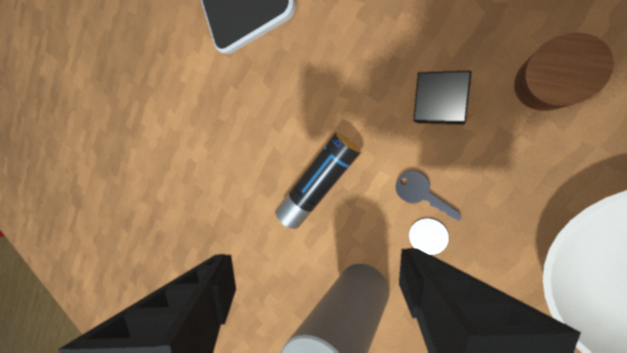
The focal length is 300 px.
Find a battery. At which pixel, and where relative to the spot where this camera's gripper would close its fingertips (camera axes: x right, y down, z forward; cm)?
[317,180], offset (0.1, -3.4, 7.2)

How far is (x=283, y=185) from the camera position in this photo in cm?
22.8

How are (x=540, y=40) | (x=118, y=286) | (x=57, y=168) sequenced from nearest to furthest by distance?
(x=540, y=40) → (x=118, y=286) → (x=57, y=168)

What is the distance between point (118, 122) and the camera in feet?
0.970

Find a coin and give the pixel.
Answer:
[428, 235]

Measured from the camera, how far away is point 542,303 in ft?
0.552

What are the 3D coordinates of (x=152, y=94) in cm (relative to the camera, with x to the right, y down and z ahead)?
(-14.5, -7.3, 27.3)

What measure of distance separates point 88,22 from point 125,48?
6.0 centimetres

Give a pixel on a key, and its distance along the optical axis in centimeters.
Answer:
[421, 192], 18.4 centimeters

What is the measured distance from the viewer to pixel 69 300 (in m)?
0.369

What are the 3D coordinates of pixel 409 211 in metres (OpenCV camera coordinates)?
(0.060, 0.022, 0.192)

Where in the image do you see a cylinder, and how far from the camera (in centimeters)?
[344,315], 14.9 centimeters

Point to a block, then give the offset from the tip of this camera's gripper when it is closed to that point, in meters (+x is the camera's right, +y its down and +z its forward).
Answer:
(442, 97), offset (0.064, -0.077, 0.033)

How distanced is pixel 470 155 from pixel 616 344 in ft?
0.369

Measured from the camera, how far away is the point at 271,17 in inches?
8.14

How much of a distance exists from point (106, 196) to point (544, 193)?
373mm

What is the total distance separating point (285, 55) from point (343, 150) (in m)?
0.085

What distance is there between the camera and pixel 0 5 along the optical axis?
0.357 m

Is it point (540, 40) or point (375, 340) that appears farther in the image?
point (375, 340)

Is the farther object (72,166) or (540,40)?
(72,166)

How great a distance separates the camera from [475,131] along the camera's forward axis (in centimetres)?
17.2

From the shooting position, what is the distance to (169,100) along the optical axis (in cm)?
26.5
